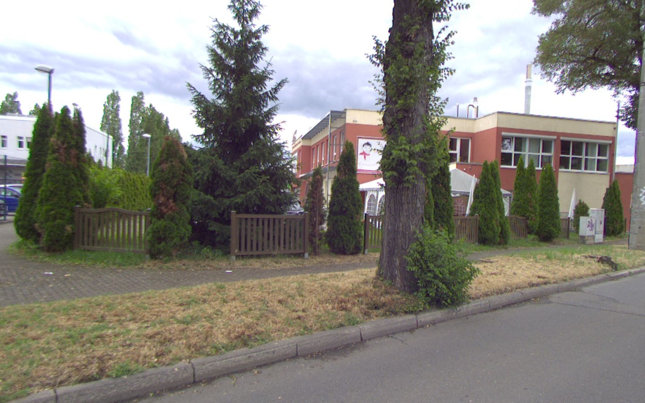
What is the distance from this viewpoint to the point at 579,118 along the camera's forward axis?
2735 cm

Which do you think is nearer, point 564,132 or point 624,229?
point 624,229

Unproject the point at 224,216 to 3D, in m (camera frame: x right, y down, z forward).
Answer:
(-2.47, 0.37, 11.18)

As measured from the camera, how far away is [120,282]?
24.6ft

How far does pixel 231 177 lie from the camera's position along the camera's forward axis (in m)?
11.1

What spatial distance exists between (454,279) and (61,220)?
861cm

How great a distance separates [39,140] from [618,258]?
1551cm

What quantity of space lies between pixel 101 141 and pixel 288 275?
232ft

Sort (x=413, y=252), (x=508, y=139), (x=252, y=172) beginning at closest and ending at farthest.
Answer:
(x=413, y=252) → (x=252, y=172) → (x=508, y=139)

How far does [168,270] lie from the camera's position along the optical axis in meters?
8.73

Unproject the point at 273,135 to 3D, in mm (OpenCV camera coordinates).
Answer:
(-1355, -1748, 12195)

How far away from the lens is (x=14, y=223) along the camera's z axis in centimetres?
1047

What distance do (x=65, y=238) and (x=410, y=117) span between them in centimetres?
822

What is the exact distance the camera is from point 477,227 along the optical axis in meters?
15.8

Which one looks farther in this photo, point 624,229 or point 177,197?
point 624,229

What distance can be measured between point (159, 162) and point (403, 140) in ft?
18.7

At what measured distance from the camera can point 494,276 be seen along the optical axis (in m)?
8.47

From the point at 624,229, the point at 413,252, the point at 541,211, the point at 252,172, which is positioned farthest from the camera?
the point at 624,229

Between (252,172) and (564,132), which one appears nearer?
(252,172)

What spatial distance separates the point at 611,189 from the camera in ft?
80.8

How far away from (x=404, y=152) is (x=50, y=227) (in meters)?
8.23

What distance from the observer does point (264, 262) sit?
1001 cm

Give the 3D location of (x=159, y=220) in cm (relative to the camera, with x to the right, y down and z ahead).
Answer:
(-348, 40, 943)
